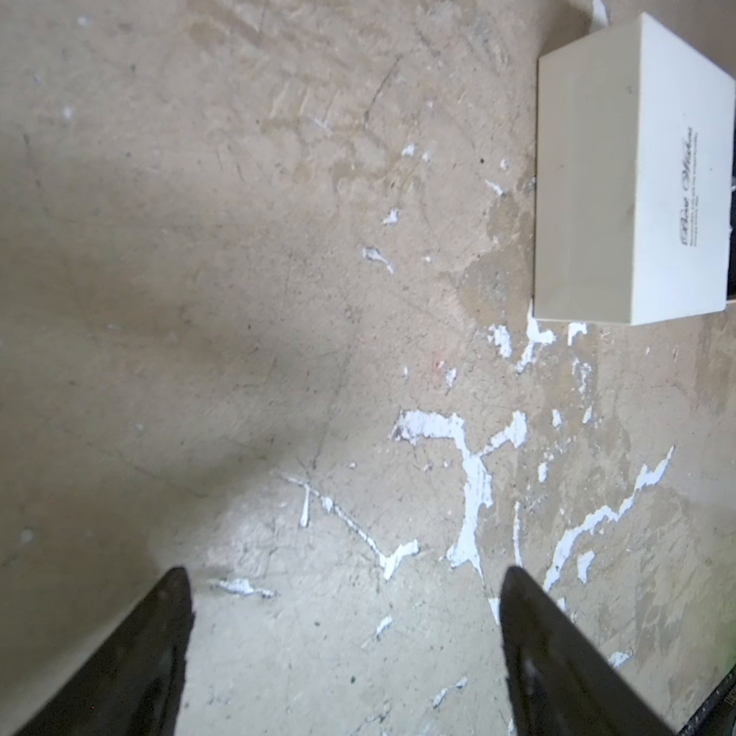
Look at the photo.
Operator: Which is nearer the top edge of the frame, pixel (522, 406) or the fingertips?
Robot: Pixel (522, 406) is closer to the top edge than the fingertips.
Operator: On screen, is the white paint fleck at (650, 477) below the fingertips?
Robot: No.
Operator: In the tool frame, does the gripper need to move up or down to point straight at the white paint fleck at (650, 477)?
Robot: The gripper should go down.
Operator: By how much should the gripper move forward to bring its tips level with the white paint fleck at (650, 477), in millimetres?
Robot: Estimated 133 millimetres.
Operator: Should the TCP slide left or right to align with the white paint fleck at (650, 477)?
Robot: Going by the photo, right.
